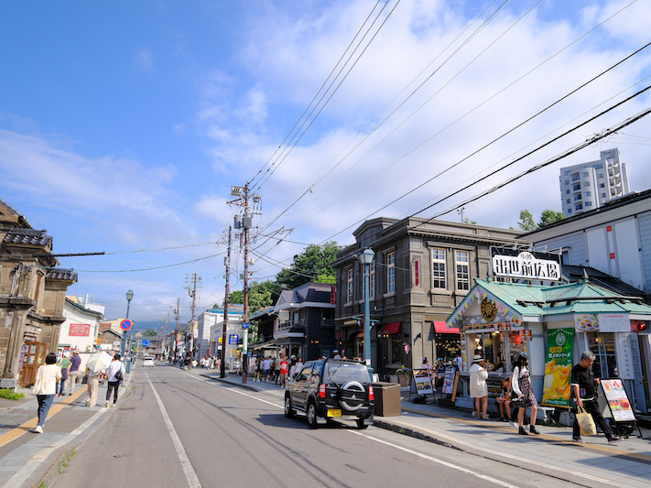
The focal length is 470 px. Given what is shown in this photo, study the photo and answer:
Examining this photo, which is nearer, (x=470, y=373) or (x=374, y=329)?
(x=470, y=373)

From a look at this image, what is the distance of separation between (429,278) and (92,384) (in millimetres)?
18634

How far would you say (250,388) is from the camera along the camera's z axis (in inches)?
1095

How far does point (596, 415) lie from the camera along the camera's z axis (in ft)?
33.5

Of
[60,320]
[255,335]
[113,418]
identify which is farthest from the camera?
[255,335]

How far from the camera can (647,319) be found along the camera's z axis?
1396 centimetres

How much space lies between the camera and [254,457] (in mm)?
8576

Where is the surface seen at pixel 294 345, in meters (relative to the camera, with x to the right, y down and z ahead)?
(-2.68, 8.76, 40.67)

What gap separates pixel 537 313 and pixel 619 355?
2357 millimetres

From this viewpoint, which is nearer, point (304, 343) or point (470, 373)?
point (470, 373)

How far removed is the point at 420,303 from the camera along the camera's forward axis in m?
27.0

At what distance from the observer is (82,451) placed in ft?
29.8

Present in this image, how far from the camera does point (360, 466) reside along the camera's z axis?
317 inches

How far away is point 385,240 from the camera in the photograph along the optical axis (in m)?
30.2

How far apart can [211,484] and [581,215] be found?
18.8 meters

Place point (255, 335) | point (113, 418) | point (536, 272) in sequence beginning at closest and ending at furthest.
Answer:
point (113, 418)
point (536, 272)
point (255, 335)

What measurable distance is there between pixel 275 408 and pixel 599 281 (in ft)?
41.8

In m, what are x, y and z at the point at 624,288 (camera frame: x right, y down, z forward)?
(10.98, 1.65, 17.26)

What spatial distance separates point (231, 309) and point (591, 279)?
68296 mm

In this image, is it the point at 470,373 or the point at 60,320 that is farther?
the point at 60,320

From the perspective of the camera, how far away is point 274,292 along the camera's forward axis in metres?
69.0

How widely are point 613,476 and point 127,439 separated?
9.54m

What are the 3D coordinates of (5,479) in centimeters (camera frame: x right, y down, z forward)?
(-423, 311, 626)
